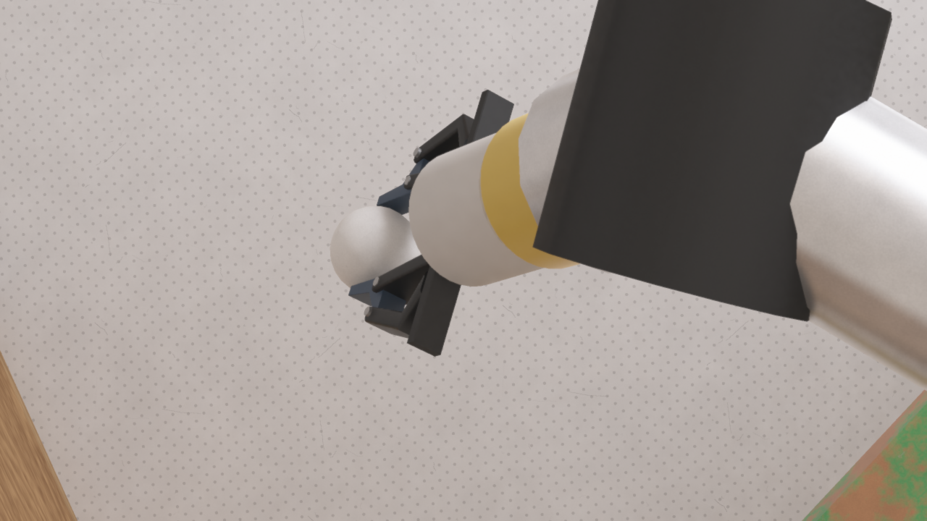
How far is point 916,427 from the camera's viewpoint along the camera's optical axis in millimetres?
1153

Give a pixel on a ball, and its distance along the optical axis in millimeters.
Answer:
(371, 244), 1007 millimeters

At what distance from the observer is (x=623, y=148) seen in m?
0.77

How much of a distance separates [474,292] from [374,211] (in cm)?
92.1

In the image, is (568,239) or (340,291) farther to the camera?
(340,291)

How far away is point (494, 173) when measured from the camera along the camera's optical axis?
882 mm

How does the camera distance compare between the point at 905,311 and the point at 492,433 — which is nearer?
the point at 905,311

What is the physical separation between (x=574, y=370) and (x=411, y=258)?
93.5 centimetres

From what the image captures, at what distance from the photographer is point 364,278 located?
39.85 inches

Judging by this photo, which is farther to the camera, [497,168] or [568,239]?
[497,168]

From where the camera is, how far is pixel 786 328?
1.94 metres

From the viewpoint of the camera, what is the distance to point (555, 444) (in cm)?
194.2

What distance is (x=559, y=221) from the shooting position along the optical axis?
2.602 feet

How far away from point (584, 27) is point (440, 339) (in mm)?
1016

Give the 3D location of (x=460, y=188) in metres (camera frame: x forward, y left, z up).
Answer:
(0.908, 0.001, 0.030)

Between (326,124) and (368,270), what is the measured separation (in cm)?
93.0

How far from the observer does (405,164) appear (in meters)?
1.93

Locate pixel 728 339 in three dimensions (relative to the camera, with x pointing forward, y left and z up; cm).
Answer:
(193.7, -23.8, -7.1)
